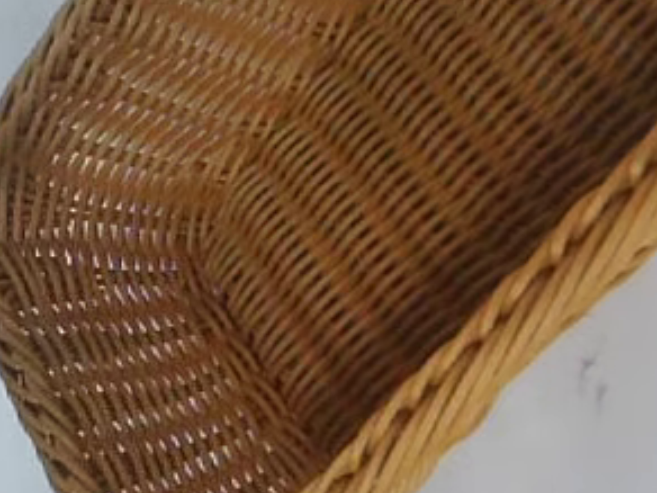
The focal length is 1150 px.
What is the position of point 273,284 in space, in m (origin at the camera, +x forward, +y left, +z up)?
(0.382, 0.018, -0.013)

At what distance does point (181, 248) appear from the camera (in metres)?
0.402

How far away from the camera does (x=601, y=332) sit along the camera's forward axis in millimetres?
310

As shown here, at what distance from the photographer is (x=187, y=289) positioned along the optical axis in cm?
39.4

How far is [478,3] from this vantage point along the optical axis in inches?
13.53

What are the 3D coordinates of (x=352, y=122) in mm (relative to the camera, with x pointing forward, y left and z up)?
(368, -8, 40)

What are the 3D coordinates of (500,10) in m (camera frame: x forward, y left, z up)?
(0.338, -0.051, 0.069)

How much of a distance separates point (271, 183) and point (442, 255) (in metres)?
0.074

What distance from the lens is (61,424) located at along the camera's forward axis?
12.96 inches

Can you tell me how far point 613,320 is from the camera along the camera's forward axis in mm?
309

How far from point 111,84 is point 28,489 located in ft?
0.609

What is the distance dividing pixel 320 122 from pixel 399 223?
4.8cm

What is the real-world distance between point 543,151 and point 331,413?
0.105m

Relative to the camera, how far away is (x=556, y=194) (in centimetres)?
32.0

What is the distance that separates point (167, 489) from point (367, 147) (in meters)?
0.121

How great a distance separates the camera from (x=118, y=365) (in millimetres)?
358

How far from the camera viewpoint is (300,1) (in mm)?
359
